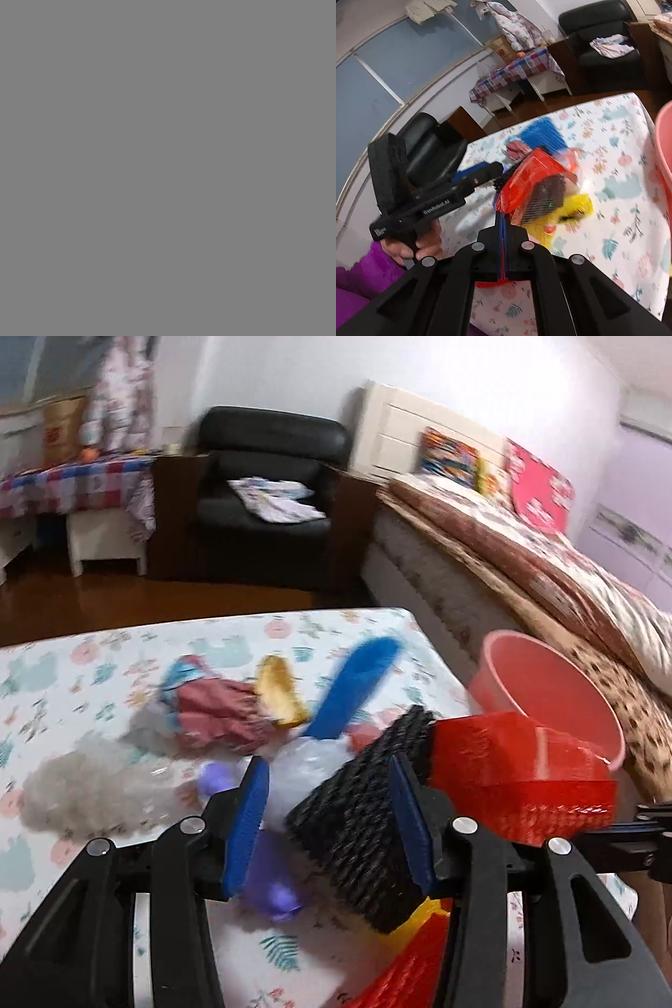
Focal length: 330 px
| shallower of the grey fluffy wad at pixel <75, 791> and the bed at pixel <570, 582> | grey fluffy wad |
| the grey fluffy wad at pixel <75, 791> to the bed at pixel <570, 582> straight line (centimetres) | 82 |
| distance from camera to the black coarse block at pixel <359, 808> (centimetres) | 13 |
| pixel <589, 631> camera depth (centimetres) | 53 |
